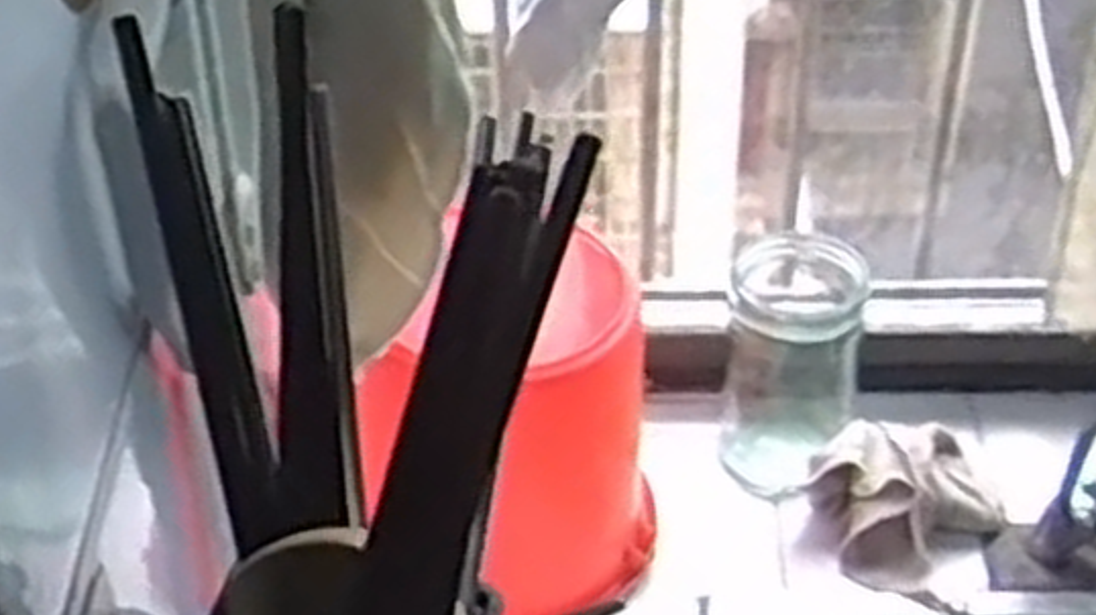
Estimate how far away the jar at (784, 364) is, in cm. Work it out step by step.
Edge pixels: (801, 232), (784, 496)
Real size ≈ 17.4 cm
Apparent size = √((801 − 784)² + (496 − 232)²) = 265 px
Focal length ≈ 1600 px
Depth = focal length × real size ÷ apparent size = 1600 × 17.4 ÷ 265 = 105.1 cm
